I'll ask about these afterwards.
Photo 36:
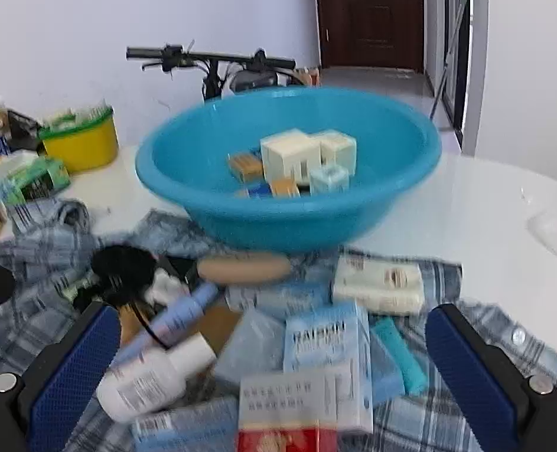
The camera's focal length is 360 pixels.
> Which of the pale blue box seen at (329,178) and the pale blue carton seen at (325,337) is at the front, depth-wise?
pale blue carton
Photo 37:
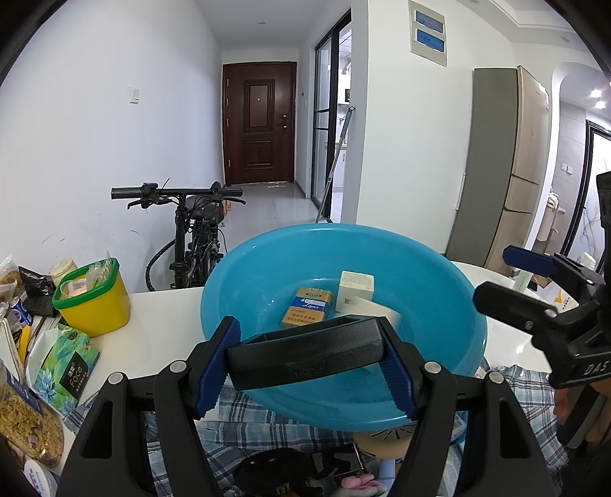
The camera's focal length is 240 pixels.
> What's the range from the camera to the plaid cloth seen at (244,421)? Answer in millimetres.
202
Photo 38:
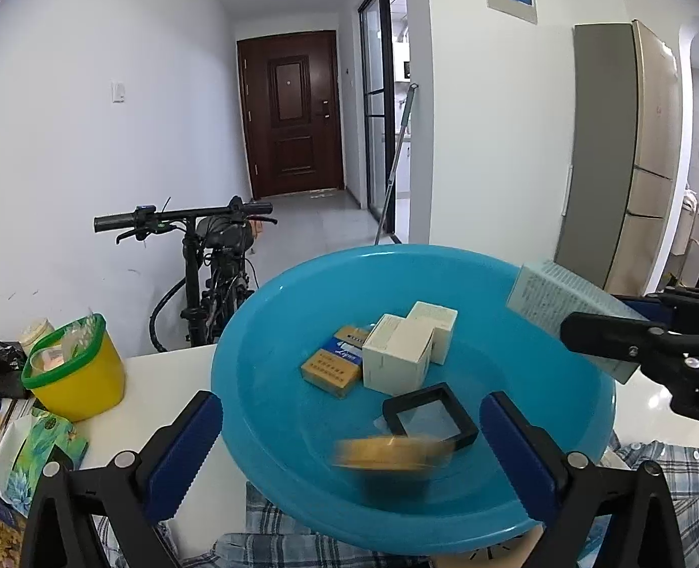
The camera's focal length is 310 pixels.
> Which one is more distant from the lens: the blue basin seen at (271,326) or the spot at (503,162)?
spot at (503,162)
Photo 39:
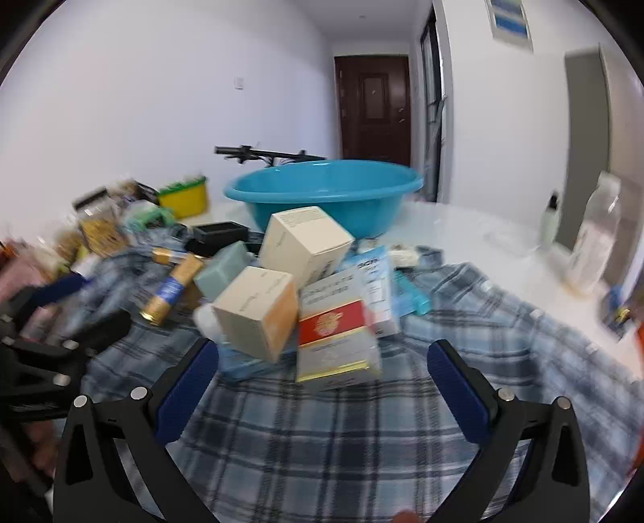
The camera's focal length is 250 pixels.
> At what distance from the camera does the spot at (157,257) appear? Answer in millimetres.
270
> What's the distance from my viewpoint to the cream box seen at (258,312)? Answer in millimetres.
153
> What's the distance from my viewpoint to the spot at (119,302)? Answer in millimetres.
243
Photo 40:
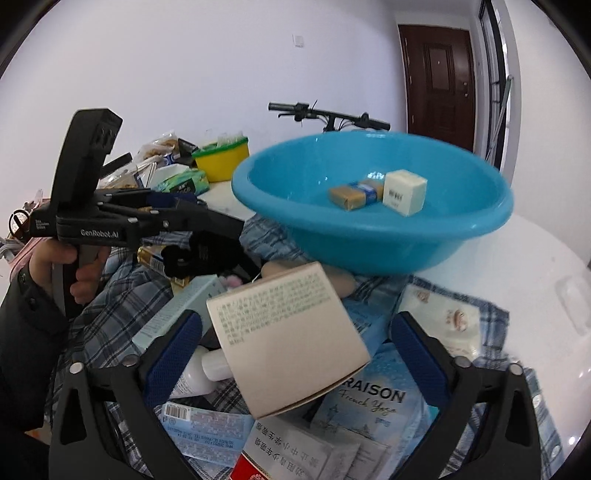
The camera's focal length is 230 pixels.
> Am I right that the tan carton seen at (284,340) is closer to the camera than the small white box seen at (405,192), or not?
Yep.
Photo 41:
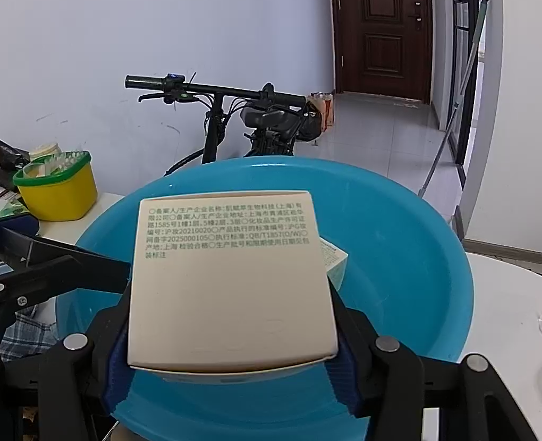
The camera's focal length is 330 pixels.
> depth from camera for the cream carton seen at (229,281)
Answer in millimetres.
90
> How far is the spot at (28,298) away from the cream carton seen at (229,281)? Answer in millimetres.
99
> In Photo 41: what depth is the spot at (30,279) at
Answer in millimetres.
118
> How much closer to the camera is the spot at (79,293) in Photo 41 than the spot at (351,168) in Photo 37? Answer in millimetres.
1300
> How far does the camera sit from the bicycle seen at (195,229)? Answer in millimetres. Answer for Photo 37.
1162
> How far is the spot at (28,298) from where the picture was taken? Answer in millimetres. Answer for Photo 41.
113
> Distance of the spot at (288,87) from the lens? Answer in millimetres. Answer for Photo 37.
3095
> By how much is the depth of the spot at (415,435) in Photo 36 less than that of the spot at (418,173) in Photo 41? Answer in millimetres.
1971
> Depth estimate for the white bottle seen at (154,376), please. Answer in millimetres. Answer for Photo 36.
217
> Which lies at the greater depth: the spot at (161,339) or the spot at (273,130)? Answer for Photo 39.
spot at (273,130)
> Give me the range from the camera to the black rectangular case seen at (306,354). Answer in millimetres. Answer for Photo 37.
91
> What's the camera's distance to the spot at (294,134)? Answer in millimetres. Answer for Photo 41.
1558
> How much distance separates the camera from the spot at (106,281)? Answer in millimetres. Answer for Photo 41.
166
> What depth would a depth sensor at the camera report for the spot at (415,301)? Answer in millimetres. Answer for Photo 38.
382
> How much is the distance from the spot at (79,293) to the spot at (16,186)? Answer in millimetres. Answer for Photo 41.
362
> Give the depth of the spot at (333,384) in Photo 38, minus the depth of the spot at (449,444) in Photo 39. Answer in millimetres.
180
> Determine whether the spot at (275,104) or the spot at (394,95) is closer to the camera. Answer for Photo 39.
spot at (275,104)
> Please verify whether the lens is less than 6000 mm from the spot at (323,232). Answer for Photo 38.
Yep.
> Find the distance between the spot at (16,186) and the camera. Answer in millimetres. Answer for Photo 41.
424
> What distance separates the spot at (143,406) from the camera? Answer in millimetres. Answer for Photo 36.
212
